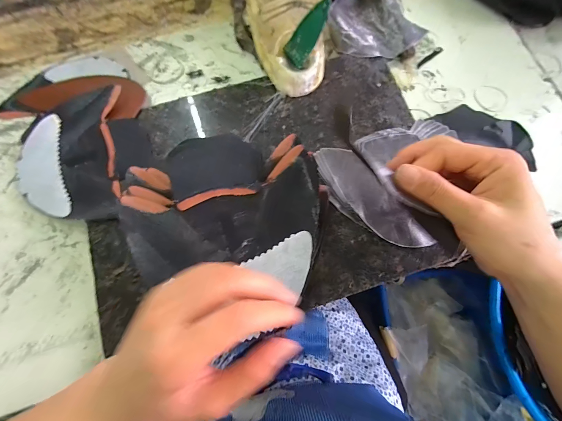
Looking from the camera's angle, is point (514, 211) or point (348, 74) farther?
point (348, 74)

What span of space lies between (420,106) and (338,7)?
0.758 feet

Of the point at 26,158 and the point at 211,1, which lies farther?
the point at 211,1

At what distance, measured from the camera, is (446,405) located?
0.621 m

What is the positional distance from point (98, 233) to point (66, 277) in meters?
0.080

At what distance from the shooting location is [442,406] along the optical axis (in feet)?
2.039

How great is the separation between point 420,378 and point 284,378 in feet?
1.557

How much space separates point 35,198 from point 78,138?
0.104 m

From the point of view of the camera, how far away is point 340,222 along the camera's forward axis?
0.366 m

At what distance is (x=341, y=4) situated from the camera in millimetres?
477

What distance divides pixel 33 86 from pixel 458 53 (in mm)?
716

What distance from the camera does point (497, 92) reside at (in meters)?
0.438

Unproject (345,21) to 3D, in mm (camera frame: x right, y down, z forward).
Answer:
(114, -329, 467)

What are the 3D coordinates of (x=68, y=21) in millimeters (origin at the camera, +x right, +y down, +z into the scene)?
(-340, -303, 440)

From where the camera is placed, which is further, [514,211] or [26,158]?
[26,158]

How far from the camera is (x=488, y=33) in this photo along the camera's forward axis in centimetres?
47.2

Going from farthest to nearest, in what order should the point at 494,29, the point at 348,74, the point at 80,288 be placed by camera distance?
the point at 494,29 > the point at 348,74 > the point at 80,288

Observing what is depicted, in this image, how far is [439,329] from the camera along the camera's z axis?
2.358 ft

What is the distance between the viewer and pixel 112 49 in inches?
18.78

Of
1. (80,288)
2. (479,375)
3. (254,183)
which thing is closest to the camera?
(254,183)

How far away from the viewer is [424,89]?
44.6 centimetres

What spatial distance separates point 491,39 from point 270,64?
1.305 feet

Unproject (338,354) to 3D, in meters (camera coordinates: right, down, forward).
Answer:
(0.095, 0.235, 0.436)
